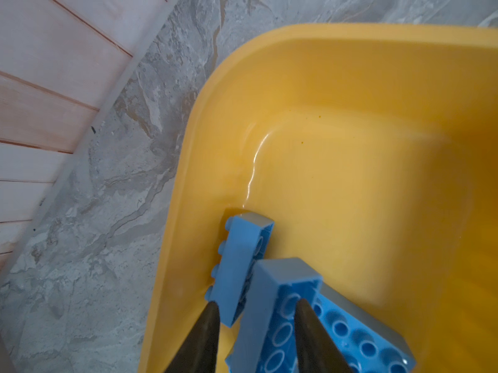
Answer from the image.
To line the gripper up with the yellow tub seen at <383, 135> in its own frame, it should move 8 centimeters right and 6 centimeters up.
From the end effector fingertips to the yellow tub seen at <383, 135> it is 12 centimeters.
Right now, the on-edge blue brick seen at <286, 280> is 2 centimeters from the gripper tips.
